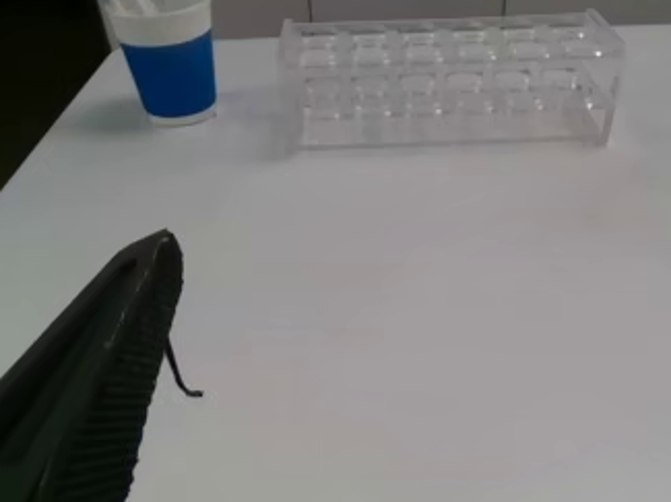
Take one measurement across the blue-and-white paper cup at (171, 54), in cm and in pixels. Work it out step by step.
Physical size ≈ 6.2 cm
Edge pixels: (127, 57), (212, 52)
Apparent size = √((212 − 127)² + (57 − 52)²) = 85 px
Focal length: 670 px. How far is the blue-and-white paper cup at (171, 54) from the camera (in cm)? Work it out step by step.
Depth = focal length × physical size / apparent size = 670 × 6.2 / 85 = 48.9 cm
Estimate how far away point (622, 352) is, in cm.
33.2
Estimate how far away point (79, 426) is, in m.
0.08
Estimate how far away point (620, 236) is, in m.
0.41
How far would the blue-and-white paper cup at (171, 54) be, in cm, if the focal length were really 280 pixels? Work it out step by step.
Depth = focal length × physical size / apparent size = 280 × 6.2 / 85 = 20.4 cm
